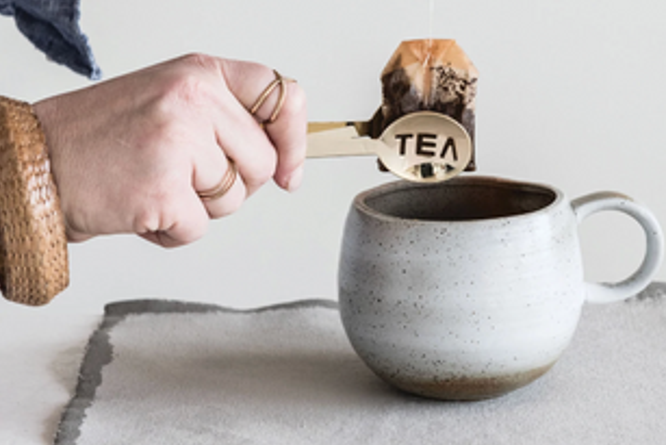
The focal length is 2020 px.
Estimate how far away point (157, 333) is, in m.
1.050
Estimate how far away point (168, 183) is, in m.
0.866
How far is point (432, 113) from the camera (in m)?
0.934
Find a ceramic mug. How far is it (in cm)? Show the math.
Pixel: (474, 281)
Edge pixels: (343, 307), (660, 242)
Apparent size = sqrt((660 - 343)**2 + (307 - 242)**2) = 324 px
True size ~ 14.9 cm
Distance from the camera = focal length * true size / apparent size = 2020 * 14.9 / 324 = 92.9 cm
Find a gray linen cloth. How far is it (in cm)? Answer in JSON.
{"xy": [348, 413], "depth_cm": 93.7}
